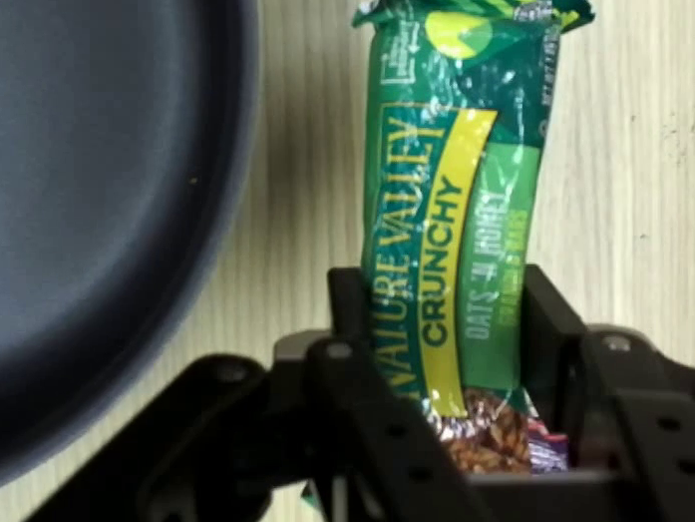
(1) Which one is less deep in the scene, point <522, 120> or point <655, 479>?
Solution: point <655, 479>
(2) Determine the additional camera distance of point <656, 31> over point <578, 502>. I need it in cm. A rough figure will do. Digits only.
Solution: 16
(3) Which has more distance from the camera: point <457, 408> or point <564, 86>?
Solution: point <564, 86>
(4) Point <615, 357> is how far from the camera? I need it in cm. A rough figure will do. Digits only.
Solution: 12
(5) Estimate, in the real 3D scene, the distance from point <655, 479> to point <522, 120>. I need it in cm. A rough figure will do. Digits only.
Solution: 8
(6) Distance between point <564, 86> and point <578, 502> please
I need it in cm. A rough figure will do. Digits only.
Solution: 19
